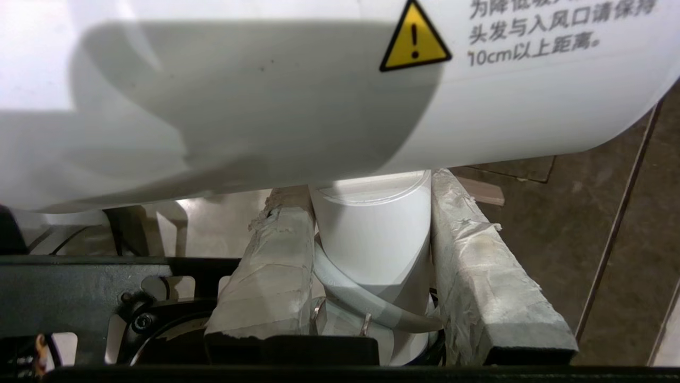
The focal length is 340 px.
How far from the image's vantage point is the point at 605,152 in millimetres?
337
